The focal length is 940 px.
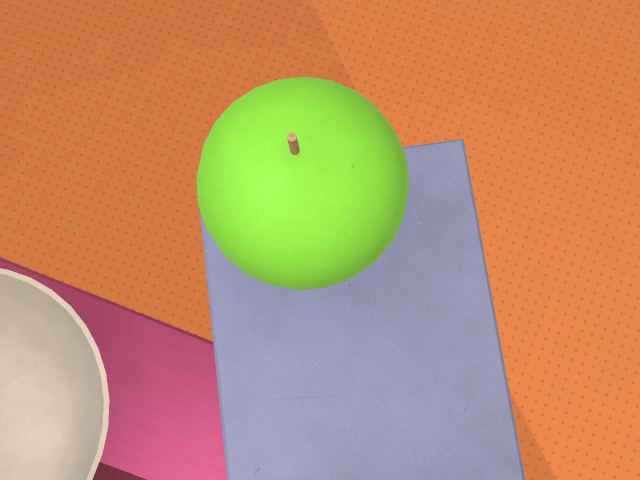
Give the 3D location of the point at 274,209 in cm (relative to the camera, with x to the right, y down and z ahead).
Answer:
(-1.2, -0.8, 24.5)

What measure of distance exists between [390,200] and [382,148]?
0.047 feet

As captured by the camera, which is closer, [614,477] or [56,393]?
[56,393]

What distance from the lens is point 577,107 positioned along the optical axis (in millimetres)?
1505

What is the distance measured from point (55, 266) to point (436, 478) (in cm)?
129.3

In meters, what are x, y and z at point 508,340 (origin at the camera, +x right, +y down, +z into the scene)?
(0.285, 0.152, 1.418)

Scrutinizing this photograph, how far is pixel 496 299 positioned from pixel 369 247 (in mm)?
1209

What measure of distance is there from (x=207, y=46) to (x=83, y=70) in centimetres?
21.1

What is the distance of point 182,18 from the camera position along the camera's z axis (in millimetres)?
1584

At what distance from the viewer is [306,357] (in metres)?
0.288

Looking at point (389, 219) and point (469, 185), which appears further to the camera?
point (469, 185)

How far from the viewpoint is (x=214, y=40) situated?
1571 millimetres

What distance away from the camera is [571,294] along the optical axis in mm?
1430

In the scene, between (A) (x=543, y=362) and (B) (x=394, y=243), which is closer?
(B) (x=394, y=243)

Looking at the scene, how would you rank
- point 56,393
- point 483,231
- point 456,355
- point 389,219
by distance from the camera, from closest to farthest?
point 389,219, point 456,355, point 56,393, point 483,231

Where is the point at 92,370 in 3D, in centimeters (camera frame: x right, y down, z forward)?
(-12.4, 7.1, 51.2)

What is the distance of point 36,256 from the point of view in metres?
1.493

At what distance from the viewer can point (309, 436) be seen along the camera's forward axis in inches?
11.10

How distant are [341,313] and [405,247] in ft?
0.095

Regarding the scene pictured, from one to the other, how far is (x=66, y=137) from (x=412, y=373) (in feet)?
4.427

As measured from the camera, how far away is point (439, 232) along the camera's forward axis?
0.969 ft

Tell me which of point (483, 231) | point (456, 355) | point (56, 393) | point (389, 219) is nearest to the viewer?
point (389, 219)

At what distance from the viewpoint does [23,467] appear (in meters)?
0.530
